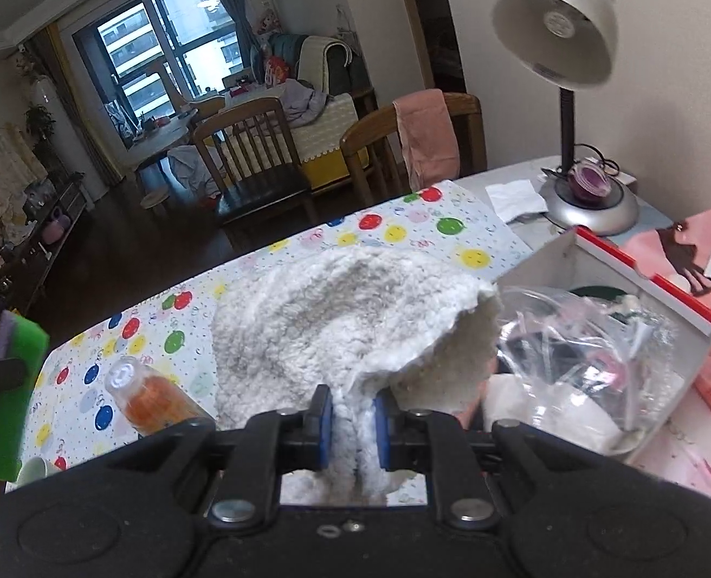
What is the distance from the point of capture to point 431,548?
1.89 inches

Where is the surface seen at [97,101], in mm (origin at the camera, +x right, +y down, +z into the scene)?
(-3057, -2248, 3705)

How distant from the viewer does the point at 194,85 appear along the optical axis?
13.459 feet

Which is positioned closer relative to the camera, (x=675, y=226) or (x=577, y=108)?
(x=675, y=226)

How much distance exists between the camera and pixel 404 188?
125.5cm

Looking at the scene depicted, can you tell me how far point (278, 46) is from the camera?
3.240 metres

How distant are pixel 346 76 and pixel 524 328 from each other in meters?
1.945

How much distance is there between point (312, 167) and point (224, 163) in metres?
0.442

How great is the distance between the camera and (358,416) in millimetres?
122

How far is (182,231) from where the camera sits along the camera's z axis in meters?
2.631

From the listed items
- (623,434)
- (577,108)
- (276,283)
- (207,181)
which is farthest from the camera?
(207,181)

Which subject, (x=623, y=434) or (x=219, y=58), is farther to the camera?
(x=219, y=58)

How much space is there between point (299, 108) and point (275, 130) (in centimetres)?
16.7

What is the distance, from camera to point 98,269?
104.59 inches

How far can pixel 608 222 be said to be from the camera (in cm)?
52.7

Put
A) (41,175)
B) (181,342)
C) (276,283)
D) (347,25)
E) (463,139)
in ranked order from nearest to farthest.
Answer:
(276,283)
(181,342)
(463,139)
(347,25)
(41,175)

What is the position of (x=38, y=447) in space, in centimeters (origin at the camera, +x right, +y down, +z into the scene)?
(-57.9, 28.3, 52.6)

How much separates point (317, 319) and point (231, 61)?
16.341 ft

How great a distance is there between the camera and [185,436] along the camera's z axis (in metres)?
0.080

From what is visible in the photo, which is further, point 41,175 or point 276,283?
point 41,175

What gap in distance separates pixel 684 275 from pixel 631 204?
16.4cm

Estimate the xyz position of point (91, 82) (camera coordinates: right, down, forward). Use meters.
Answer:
(-3.107, -2.471, 3.564)

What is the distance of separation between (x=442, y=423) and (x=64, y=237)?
4.129 m
